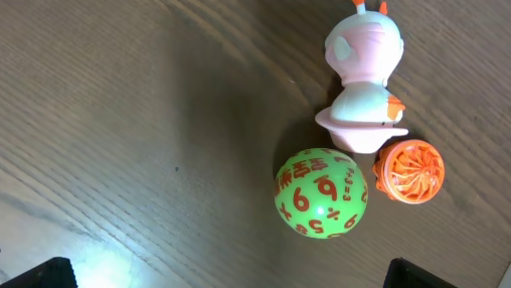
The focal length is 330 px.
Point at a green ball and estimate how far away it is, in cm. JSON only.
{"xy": [320, 183], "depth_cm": 21.1}
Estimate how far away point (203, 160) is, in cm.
26.5
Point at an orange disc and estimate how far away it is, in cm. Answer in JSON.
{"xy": [409, 165], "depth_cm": 26.1}
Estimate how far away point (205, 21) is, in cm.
26.6
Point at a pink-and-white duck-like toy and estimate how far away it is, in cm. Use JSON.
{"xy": [365, 44], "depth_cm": 23.4}
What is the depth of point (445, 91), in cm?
29.2
